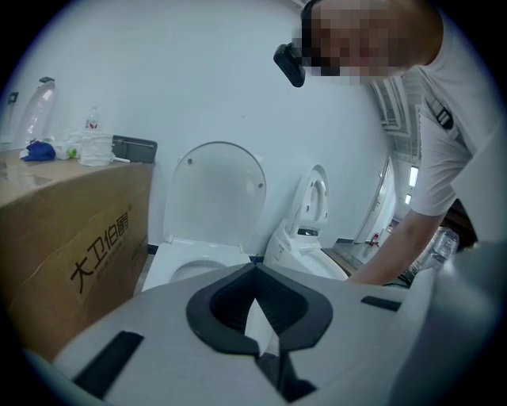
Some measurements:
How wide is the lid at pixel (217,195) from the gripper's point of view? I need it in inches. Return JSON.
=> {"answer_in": 14.0}
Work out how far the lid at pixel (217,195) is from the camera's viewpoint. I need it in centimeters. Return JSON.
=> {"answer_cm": 42.4}
